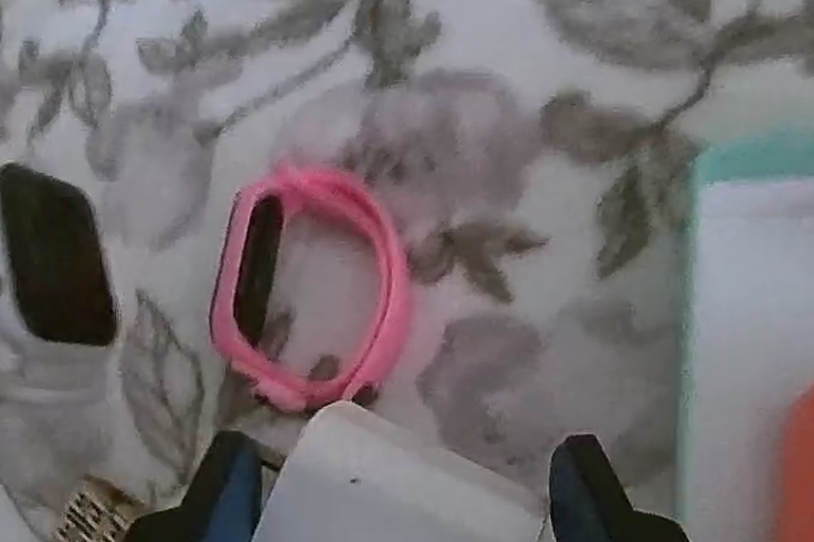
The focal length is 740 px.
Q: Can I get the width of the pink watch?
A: 5.0cm
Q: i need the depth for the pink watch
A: 19.0cm
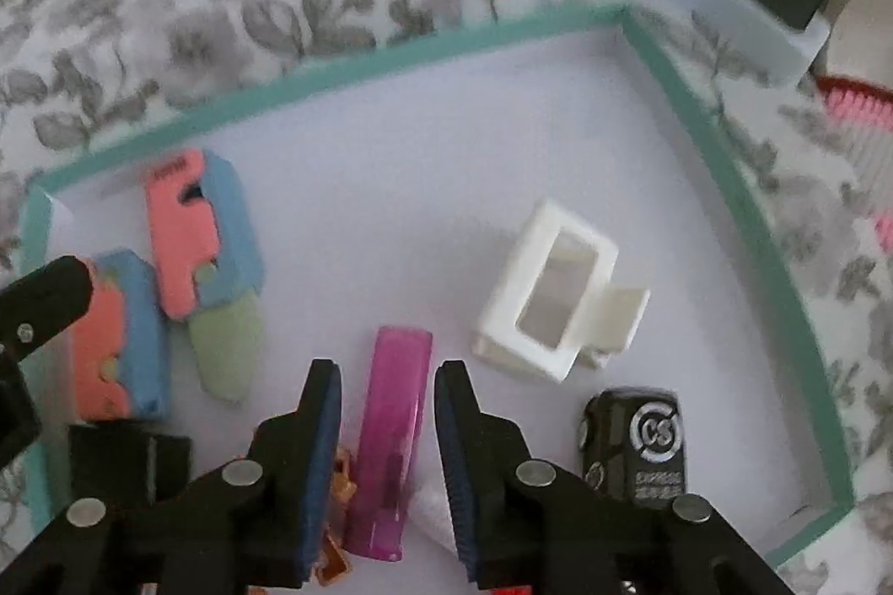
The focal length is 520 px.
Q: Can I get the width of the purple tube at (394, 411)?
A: 1.8cm
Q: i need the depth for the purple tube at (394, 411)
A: 16.4cm
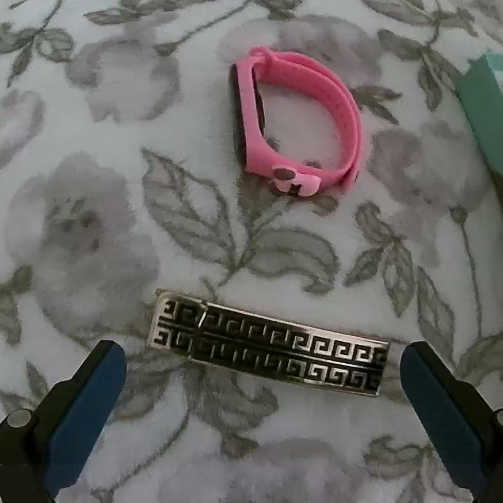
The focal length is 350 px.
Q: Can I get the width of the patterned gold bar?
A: 1.9cm
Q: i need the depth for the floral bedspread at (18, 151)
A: 13.0cm
